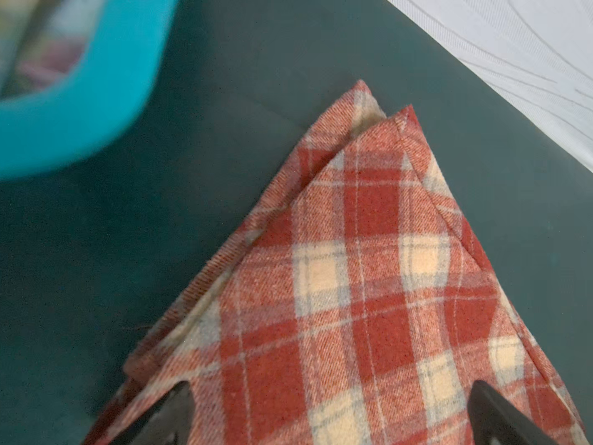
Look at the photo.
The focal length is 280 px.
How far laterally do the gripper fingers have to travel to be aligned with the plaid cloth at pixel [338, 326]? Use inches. right 0.3
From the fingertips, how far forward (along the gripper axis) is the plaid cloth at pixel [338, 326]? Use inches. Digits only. 3.3
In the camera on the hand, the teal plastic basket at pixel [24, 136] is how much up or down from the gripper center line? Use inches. up 3.2
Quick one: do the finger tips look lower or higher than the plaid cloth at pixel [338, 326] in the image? lower
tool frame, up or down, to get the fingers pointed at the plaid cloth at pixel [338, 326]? down
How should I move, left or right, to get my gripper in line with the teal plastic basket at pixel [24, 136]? left
